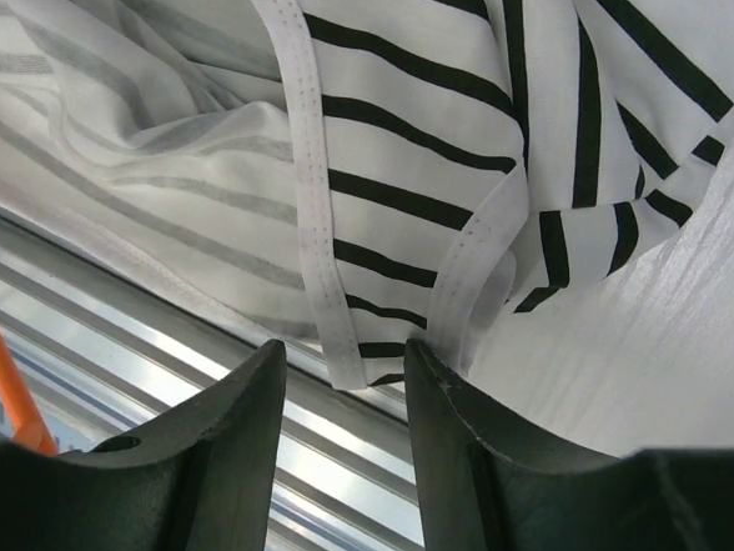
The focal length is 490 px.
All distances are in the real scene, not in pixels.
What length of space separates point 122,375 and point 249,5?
0.19 meters

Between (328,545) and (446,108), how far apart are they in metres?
0.21

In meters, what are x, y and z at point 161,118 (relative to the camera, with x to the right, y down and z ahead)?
(-0.056, -0.043, 0.132)

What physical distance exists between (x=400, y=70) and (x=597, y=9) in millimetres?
51

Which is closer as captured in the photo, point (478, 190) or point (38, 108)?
point (478, 190)

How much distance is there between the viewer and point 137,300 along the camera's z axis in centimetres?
23.6

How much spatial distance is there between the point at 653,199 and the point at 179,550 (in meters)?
0.13

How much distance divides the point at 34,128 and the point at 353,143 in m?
0.13

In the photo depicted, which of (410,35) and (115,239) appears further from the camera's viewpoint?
(115,239)

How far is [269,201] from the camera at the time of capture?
0.14m

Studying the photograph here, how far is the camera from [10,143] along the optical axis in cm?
18.0

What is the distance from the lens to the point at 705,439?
166mm

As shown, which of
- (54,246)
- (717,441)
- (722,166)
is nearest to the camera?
(722,166)

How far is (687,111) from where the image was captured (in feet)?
0.41

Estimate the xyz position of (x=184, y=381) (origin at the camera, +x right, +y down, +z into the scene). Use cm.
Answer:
(-9.0, 5.2, 23.6)

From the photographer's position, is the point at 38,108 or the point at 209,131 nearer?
the point at 209,131

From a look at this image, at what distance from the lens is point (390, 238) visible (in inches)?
5.02

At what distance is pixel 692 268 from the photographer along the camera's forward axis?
0.498 ft

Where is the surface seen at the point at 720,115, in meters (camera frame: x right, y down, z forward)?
(0.088, -0.040, 0.123)

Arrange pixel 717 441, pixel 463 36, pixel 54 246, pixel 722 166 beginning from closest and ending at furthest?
1. pixel 463 36
2. pixel 722 166
3. pixel 717 441
4. pixel 54 246

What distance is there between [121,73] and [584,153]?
0.391 ft

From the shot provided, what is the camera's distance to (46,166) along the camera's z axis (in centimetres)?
17.9

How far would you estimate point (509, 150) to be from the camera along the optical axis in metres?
0.12
